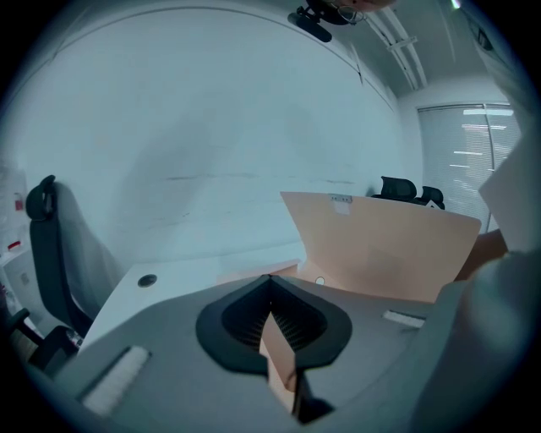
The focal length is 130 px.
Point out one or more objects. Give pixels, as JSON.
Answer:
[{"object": "thin tan sheet", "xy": [278, 359]}, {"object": "tan panel", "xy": [381, 246]}]

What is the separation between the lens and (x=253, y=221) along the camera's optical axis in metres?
0.536

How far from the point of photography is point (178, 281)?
1.068 feet

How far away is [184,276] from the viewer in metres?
0.349

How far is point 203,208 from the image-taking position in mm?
448

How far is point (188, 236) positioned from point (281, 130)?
1.936ft

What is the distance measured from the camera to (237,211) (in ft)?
1.648

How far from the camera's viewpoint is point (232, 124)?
1.404 feet

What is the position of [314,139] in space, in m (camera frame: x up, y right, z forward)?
(0.384, 0.225, 0.586)

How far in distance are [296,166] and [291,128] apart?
179 mm

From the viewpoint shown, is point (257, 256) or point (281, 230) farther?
point (281, 230)

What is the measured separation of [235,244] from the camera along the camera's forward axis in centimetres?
52.0

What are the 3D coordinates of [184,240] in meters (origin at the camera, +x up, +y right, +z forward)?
(-0.106, -0.332, 0.435)

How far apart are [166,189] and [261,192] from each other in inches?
14.39

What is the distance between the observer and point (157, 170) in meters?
0.353

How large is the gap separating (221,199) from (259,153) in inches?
9.45

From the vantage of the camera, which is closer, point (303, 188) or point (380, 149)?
point (303, 188)
